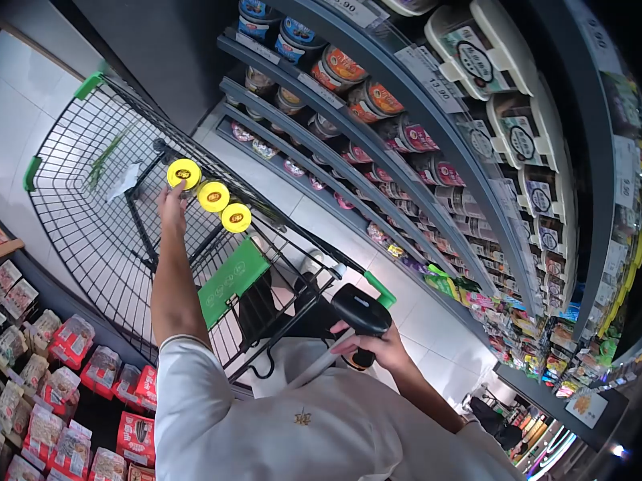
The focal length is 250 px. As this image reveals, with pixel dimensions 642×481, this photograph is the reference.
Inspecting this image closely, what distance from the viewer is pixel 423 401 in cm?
34.6

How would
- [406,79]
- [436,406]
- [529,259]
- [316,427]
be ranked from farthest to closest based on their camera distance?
[529,259] → [436,406] → [406,79] → [316,427]

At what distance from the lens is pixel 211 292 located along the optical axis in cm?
61.3

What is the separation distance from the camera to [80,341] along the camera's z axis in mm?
698

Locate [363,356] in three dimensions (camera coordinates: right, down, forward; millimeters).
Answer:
(83, 216, 421)

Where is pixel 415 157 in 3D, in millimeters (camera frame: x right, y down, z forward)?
(213, -185, 501)

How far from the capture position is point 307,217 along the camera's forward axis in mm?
1343

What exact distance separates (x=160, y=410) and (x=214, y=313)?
410mm

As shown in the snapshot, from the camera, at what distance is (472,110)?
0.254m

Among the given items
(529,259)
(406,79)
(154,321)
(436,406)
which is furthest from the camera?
(529,259)

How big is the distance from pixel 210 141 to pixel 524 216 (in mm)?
1281

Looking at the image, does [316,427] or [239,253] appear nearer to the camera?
[316,427]

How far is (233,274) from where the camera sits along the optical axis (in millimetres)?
618

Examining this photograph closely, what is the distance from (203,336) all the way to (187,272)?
0.462 ft

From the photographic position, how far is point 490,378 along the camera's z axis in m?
3.396

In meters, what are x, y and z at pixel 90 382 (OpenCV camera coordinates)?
(-1.068, 0.667, 0.609)

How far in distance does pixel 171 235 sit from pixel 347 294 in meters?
0.361

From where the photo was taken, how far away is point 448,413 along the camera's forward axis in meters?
0.327

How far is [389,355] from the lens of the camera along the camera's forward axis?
357 mm

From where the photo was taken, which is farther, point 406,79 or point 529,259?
point 529,259

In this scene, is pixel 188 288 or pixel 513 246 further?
pixel 513 246

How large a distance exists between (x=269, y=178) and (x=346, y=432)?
4.040 feet

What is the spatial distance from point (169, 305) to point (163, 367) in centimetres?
11.9
